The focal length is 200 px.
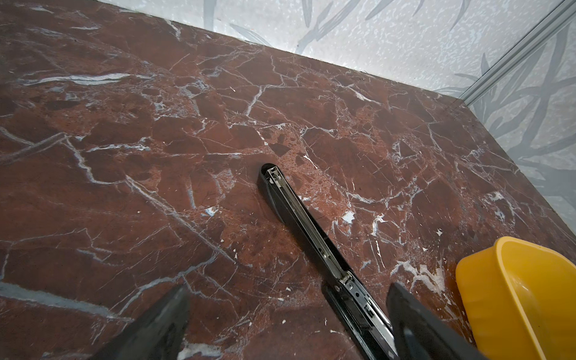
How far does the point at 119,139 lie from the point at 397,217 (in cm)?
37.0

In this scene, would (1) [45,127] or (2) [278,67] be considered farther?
(2) [278,67]

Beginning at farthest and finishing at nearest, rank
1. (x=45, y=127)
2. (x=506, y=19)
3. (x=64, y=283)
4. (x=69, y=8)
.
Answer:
(x=506, y=19) > (x=69, y=8) > (x=45, y=127) > (x=64, y=283)

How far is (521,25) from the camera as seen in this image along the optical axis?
53.7cm

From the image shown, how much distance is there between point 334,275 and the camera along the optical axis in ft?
0.65

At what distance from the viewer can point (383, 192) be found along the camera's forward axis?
1.051ft

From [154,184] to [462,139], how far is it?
0.65 meters

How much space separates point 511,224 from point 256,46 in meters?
0.59

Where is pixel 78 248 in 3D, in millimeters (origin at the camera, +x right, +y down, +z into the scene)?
(-174, 53, 170)

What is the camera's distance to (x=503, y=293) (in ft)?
0.73

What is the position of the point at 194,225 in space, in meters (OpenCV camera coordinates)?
(-0.095, 0.043, 0.208)

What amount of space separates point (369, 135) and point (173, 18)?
430mm

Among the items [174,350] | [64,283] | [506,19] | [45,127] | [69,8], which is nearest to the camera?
[174,350]

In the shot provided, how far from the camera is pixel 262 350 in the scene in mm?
174

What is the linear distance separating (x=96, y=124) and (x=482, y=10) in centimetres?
80.4

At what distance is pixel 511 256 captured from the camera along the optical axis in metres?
0.27

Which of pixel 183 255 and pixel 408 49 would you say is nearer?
pixel 183 255

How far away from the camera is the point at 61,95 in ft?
0.77

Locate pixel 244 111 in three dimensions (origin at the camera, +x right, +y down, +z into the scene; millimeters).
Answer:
(-67, -98, 314)

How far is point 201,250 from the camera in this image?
199 millimetres

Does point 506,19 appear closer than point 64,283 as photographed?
No

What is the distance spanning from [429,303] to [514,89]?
28.04 inches

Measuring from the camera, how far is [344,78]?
47.2 cm
